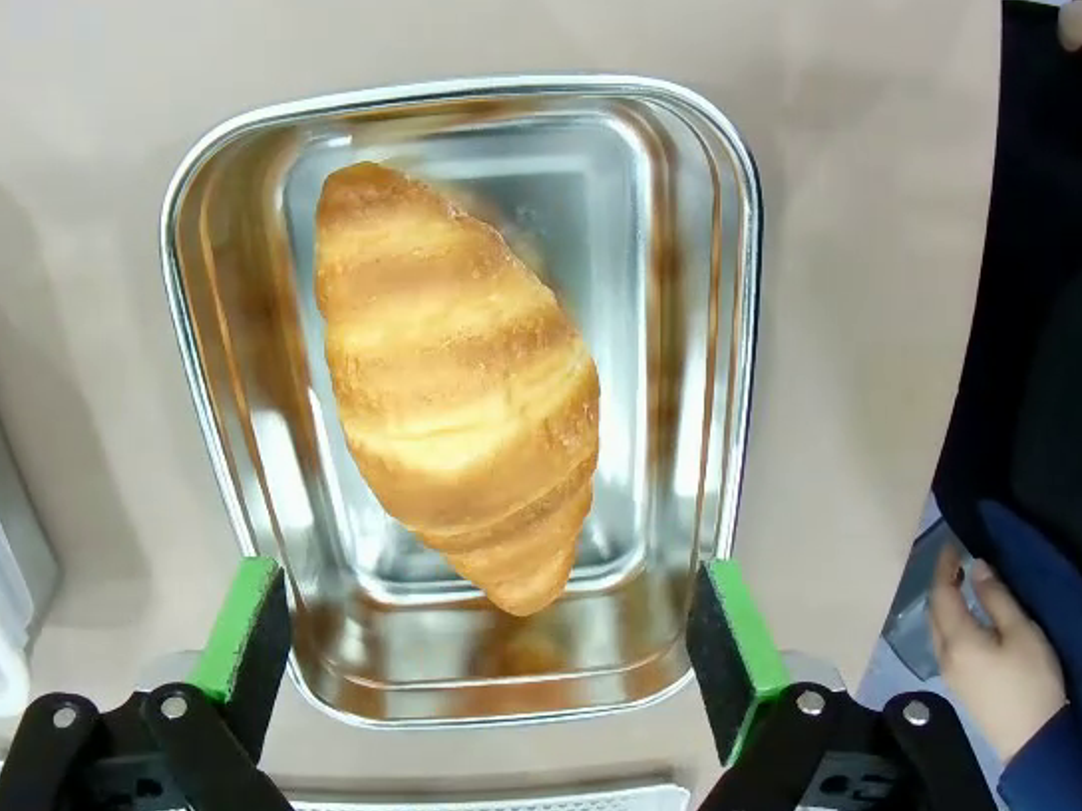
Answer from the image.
Width across the bread near [458, 408], please. Tell me briefly. Looks like 0.067 metres.
Quick one: depth of the open steel airtight container near [726, 279]? Tell me briefly. About 0.157 metres from the camera.
Can I get the width of the open steel airtight container near [726, 279]? Tell me briefly. roughly 0.128 metres
